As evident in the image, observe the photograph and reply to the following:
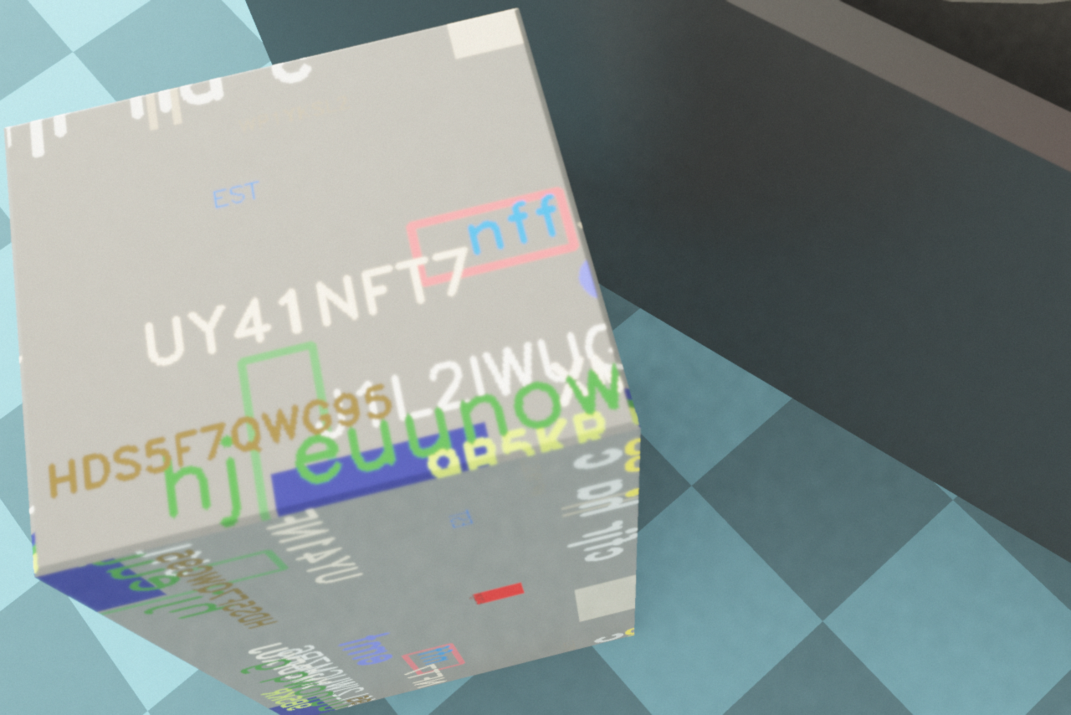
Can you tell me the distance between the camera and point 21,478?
292 mm

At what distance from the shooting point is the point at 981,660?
0.261 metres

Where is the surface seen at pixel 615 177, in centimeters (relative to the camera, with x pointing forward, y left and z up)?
(25.3, -1.6, 3.7)

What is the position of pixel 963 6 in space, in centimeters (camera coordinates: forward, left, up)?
(21.1, -7.3, 5.9)

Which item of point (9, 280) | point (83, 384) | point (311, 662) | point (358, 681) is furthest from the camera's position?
point (9, 280)

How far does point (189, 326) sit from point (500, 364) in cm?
4.1

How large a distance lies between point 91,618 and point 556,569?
0.422 ft

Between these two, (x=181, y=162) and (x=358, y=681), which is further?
(x=358, y=681)

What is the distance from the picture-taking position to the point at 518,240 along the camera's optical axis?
16.3 cm

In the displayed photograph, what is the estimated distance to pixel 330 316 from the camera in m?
0.160

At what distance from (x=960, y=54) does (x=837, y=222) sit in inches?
1.55

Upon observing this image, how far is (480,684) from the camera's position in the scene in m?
0.266

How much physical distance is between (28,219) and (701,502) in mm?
161

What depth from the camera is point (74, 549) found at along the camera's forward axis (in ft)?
0.492

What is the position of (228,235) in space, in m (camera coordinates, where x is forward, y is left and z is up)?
(0.166, 0.041, 0.016)

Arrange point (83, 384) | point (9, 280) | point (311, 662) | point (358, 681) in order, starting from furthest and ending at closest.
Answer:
point (9, 280) > point (358, 681) > point (311, 662) > point (83, 384)

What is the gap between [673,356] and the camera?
0.294 metres

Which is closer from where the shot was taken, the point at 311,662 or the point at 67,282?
the point at 67,282

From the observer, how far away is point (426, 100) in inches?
6.81

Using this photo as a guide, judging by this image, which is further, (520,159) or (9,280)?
(9,280)

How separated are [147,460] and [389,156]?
5.1cm

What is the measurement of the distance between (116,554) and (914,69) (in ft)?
0.416

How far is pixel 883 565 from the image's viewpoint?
0.271 meters
